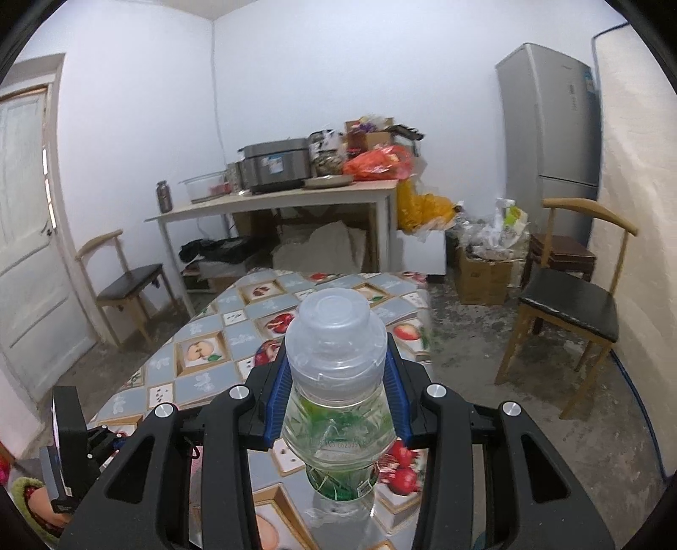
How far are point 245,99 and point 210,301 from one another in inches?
73.05

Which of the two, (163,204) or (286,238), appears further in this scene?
(286,238)

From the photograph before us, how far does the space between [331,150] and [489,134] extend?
147.6cm

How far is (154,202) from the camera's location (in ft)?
4.919

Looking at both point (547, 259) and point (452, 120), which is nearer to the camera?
point (547, 259)

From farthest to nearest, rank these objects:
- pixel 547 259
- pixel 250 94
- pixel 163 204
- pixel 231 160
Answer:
pixel 231 160 → pixel 250 94 → pixel 163 204 → pixel 547 259

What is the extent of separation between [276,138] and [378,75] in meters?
1.053

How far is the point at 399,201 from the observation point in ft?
5.376

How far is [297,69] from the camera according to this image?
66.14 inches

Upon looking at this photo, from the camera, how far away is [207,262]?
1.274 meters

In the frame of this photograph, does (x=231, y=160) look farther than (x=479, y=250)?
Yes

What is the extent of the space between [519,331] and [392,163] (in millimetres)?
761

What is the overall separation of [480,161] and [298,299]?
186.2 cm

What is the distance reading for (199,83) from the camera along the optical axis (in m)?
1.648

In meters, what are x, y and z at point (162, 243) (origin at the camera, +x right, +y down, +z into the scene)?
(-1.273, -0.272, 1.592)

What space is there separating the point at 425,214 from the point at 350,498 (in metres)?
1.720

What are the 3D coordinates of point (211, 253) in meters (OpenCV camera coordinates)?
(-0.660, -0.143, 1.268)

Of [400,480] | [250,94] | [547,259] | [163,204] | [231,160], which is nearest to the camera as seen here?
[400,480]

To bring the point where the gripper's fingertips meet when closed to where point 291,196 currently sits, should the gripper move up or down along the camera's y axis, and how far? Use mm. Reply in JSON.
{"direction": "up", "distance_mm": 325}

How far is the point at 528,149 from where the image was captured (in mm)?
1166

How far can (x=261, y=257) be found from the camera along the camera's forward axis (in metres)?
1.394

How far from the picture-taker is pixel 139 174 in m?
1.335

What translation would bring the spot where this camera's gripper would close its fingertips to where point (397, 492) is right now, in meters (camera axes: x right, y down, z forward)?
(0.072, 0.216, 0.098)

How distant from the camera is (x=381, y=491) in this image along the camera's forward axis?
0.230 m

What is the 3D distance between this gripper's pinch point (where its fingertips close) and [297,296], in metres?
0.591

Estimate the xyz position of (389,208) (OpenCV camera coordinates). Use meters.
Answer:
(0.276, -0.365, 1.284)

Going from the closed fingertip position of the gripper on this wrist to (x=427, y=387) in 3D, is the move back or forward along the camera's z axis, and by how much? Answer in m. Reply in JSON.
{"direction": "back", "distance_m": 0.054}
